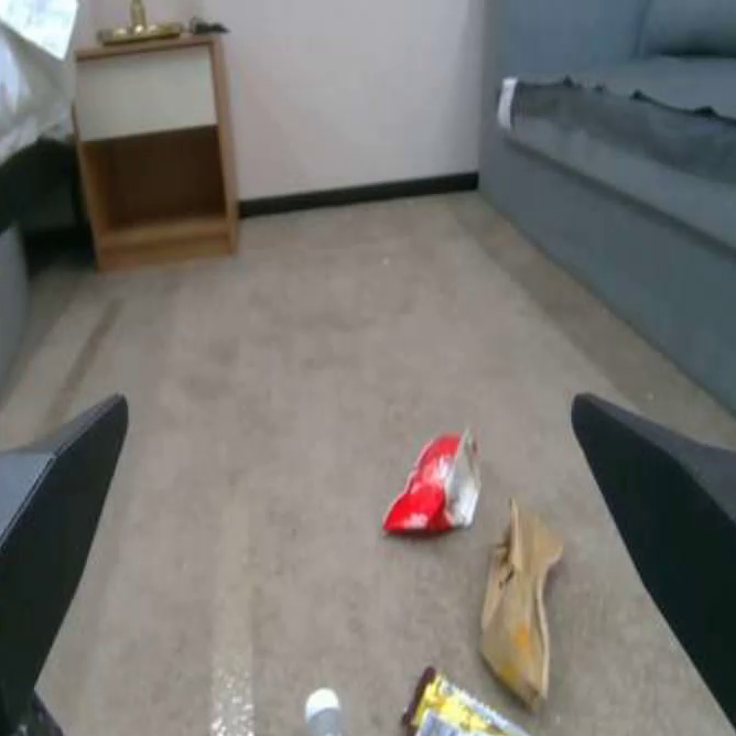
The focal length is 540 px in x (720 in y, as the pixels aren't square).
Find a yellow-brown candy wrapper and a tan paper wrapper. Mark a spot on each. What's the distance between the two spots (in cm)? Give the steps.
Yellow-brown candy wrapper: pixel (463, 723), depth ~ 48.7 cm
Tan paper wrapper: pixel (519, 603), depth ~ 52.8 cm
Difference across the image ~ 9.7 cm
Depth difference = 52.8 - 48.7 = 4.1 cm
Distance = sqrt(difference across the image**2 + depth difference**2) = sqrt(9.7**2 + 4.1**2) = 10.5 cm
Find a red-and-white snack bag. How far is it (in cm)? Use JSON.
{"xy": [432, 486], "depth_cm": 68.0}
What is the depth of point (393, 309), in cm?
121.4
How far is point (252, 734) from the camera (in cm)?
50.5
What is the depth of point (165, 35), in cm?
140.9
